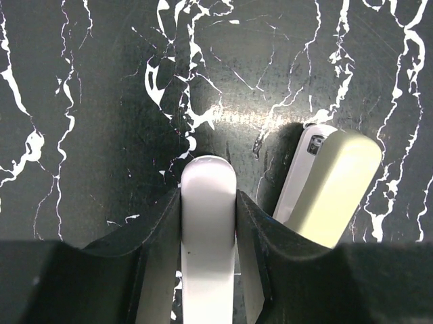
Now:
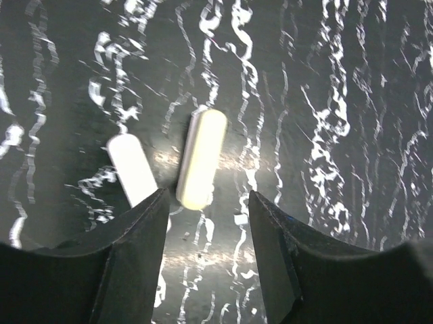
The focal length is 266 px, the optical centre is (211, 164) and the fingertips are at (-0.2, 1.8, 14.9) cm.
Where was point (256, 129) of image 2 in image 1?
[402, 153]
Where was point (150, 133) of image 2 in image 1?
[232, 151]
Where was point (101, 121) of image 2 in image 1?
[158, 130]
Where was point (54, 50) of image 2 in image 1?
[91, 8]
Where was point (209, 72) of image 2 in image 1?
[341, 51]
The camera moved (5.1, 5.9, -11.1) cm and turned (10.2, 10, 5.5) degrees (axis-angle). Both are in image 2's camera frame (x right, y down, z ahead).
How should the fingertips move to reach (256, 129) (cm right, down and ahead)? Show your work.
In image 1: (402, 153)
Lens distortion: small
Corrected for the turn = (402, 153) rotated by (-10.2, -10, -5.5) degrees = (340, 185)
Shift in x = 340 - 256 = 84 px
Pixels from centre = 340 - 211 = 129 px
Depth = (focal length * move right - pixels from centre * move ahead) / shift = (266 * 5.1 - 129 * (-11.1)) / 84 = (1356.6 - (-1431.9)) / 84 = 2788.5 / 84 = 33.2 cm
Right of the camera = (x - centre x) * depth / focal length = (256 - 211) * 33.2 / 266 = 5.6 cm
Down from the camera = (y - centre y) * depth / focal length = (129 - 164) * 33.2 / 266 = -4.4 cm
Offset = (right, down, depth) - fingertips = (5.6, -4.4, 33.2) - (-0.2, 1.8, 14.9) = (5.8, -6.2, 18.3) cm
Between the fingers? no
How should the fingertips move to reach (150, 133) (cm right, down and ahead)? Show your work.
In image 1: (232, 151)
Lens distortion: small
Corrected for the turn = (232, 151) rotated by (-10.2, -10, -5.5) degrees = (186, 199)
Shift in y = 199 - 133 = 66 px
Pixels from centre = 199 - 164 = 35 px
Depth = (focal length * move down - pixels from centre * move ahead) / shift = (266 * 5.9 - 35 * (-11.1)) / 66 = (1569.4 - (-388.5)) / 66 = 1957.9 / 66 = 29.7 cm
Right of the camera = (x - centre x) * depth / focal length = (150 - 211) * 29.7 / 266 = -6.8 cm
Down from the camera = (y - centre y) * depth / focal length = (133 - 164) * 29.7 / 266 = -3.5 cm
Offset = (right, down, depth) - fingertips = (-6.8, -3.5, 29.7) - (-0.2, 1.8, 14.9) = (-6.6, -5.3, 14.8) cm
Between the fingers? no
